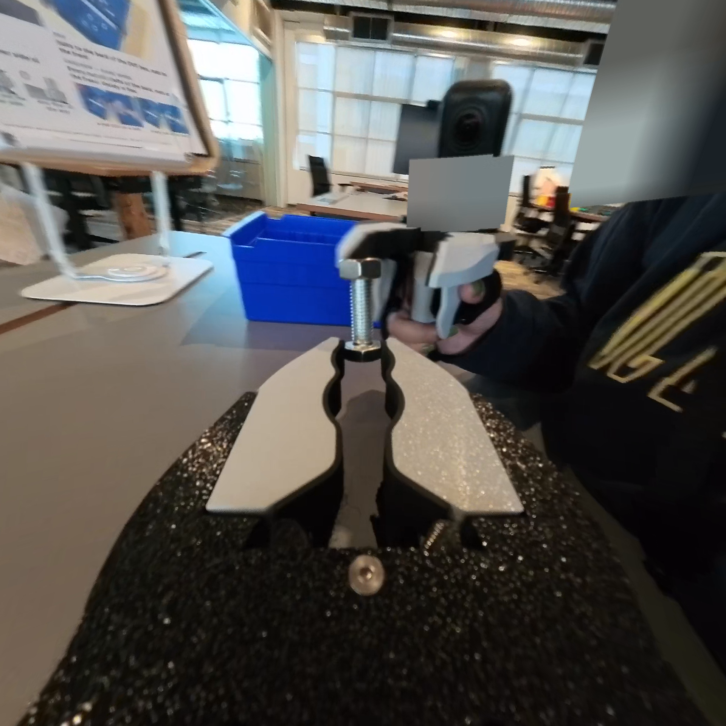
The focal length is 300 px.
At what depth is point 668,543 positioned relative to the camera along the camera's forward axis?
16.8 cm

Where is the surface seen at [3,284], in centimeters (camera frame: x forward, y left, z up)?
(40.5, 47.8, 10.4)

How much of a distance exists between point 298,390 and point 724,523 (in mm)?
203

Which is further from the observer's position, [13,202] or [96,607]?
[13,202]

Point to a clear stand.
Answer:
(161, 212)

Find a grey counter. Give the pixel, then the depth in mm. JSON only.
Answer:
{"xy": [98, 412], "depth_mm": 233}

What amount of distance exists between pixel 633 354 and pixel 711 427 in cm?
6.9

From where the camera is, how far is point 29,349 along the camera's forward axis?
29.1 cm

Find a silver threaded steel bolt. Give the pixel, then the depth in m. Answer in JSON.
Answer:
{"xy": [362, 310], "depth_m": 0.128}

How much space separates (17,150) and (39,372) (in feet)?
0.798

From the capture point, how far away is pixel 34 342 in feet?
0.987

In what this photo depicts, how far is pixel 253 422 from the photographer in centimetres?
8.4

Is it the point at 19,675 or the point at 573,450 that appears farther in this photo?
the point at 573,450

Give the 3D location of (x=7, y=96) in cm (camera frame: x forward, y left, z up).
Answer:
(31.1, 36.3, 27.2)

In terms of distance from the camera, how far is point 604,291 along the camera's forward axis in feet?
0.980

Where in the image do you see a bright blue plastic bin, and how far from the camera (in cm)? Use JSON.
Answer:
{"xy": [290, 270], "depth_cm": 35.2}

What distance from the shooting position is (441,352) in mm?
284

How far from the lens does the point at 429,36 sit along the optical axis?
14.210 feet

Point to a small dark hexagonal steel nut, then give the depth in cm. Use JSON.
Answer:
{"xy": [360, 351], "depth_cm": 13.2}

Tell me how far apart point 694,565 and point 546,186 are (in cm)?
530.0

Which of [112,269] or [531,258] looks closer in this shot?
[112,269]

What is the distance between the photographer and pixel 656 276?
219 millimetres
